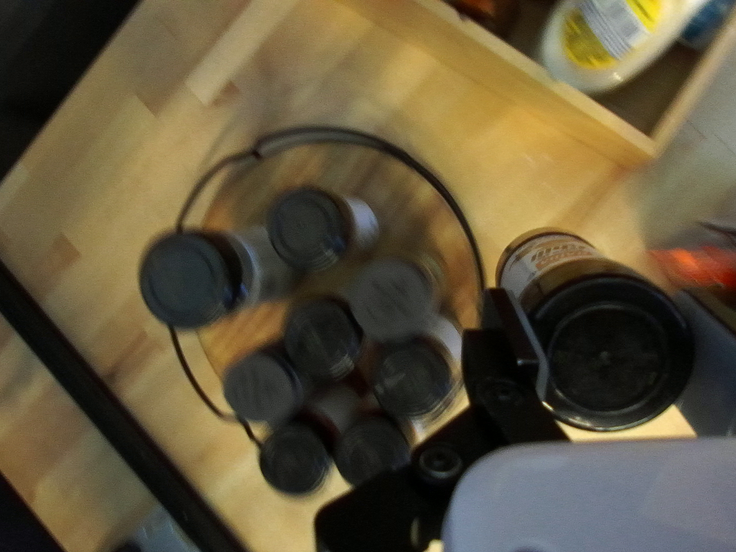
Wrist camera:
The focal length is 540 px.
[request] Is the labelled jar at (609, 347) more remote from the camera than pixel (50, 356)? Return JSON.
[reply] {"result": false}
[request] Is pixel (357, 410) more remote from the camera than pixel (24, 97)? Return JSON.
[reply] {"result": false}
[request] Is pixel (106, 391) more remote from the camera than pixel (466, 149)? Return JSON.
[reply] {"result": true}
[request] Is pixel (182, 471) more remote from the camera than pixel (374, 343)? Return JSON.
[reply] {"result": true}
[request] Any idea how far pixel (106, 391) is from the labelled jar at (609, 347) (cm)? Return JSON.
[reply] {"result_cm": 46}
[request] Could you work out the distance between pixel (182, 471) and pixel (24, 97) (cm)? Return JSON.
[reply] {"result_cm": 46}
